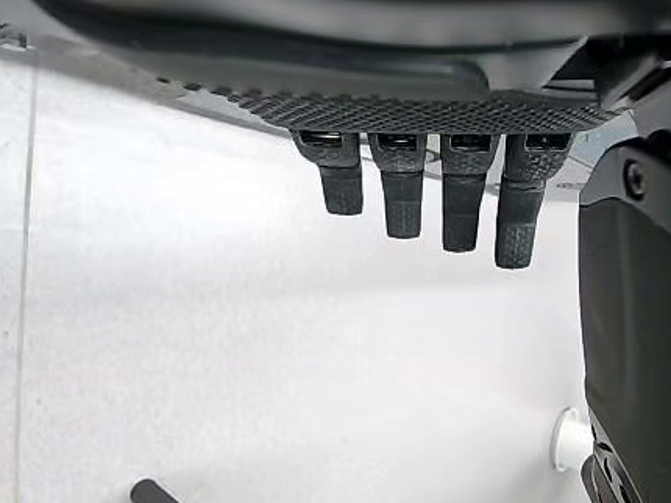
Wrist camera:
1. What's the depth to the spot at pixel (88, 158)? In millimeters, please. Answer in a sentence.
The image puts the spot at pixel (88, 158) at a depth of 574 mm.
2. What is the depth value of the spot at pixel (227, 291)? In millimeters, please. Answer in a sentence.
The camera sees the spot at pixel (227, 291) at a depth of 697 mm.
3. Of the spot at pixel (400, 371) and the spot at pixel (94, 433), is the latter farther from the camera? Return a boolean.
false
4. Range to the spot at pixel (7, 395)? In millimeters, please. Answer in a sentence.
Seen from the camera, the spot at pixel (7, 395) lies at a depth of 539 mm.
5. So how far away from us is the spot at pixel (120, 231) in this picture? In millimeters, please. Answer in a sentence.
Measured from the camera, the spot at pixel (120, 231) is 601 mm away.
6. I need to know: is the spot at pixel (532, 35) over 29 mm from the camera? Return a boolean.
true
